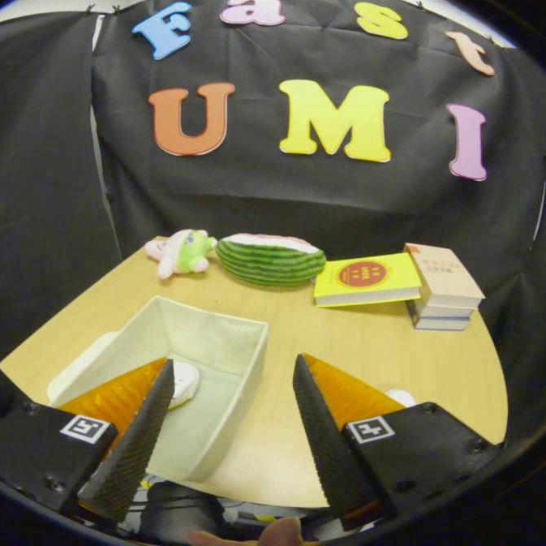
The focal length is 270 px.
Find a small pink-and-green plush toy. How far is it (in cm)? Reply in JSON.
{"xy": [179, 251], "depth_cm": 73.4}
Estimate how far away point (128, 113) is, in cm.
85.6
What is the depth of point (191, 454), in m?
0.302
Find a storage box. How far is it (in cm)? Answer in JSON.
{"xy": [212, 340], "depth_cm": 41.5}
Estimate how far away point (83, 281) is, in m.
1.032
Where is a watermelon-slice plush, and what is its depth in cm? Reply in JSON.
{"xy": [273, 260], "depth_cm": 65.9}
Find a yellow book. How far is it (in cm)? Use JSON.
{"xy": [377, 279], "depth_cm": 59.7}
